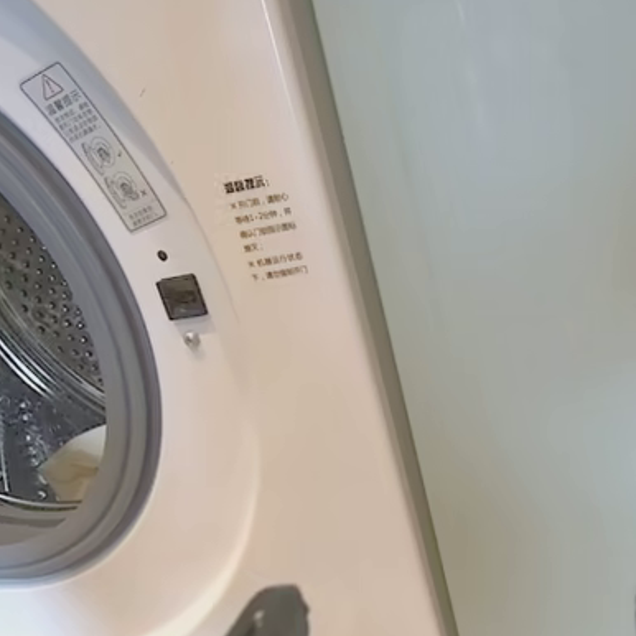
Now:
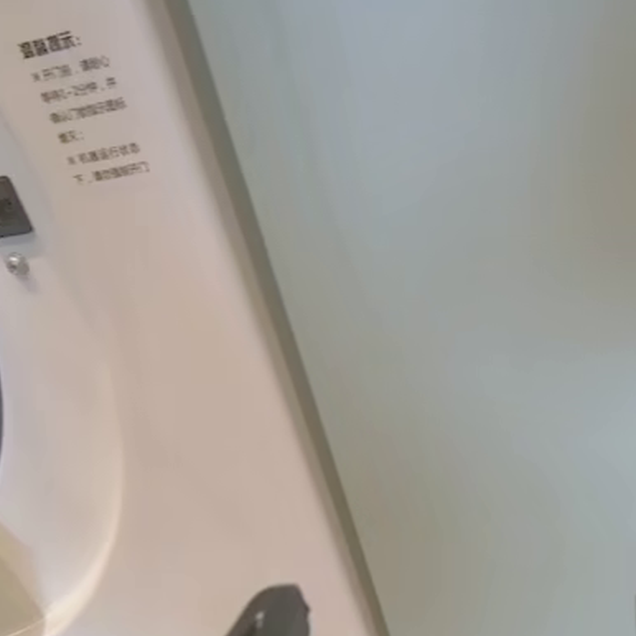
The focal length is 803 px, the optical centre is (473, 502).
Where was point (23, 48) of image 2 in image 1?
[226, 186]
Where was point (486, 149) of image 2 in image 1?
[554, 257]
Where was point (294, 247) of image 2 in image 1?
[408, 326]
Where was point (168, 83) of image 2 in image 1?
[328, 211]
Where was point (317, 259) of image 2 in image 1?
[425, 335]
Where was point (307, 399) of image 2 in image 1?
[407, 441]
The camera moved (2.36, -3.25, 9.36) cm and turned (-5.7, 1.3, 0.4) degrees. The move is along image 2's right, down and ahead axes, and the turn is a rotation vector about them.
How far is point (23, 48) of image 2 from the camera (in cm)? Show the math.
Match in image 1: (226, 186)
Lens distortion: too large to triangulate
Depth: about 25.5 cm
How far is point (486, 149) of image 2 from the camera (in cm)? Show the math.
Match in image 1: (554, 257)
Lens distortion: small
Corrected for the turn = (554, 257) rotated by (5.7, -1.3, -0.4) degrees = (536, 167)
Parallax in x = 536 - 486 = 50 px
Pixels from centre = 536 - 473 = 63 px
Depth = (focal length * move right - pixels from centre * move ahead) / parallax = (803 * 2.36 - 63 * 9.36) / 50 = (1895.08 - 589.68) / 50 = 1305.4 / 50 = 26.1 cm
